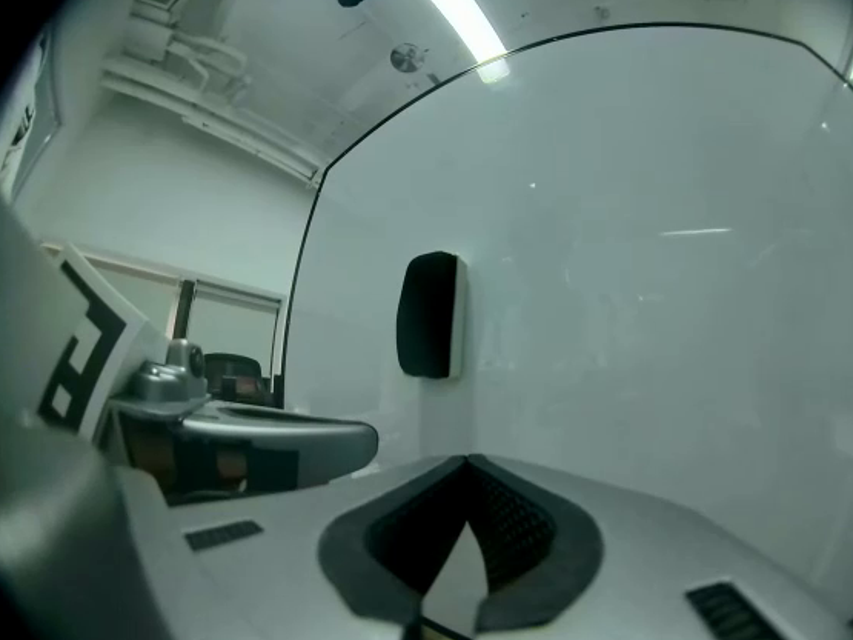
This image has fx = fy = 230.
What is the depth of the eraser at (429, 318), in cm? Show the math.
Physical size ≈ 10.7 cm
Endpoints: (427, 379), (433, 253)
Size in pixels = √((433 - 427)² + (379 - 253)²) = 126 px
Depth = focal length × physical size / size in pixels = 230 × 10.7 / 126 = 19.5 cm
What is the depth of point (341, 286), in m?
0.32
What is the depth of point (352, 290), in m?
0.30
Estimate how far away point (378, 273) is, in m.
0.27
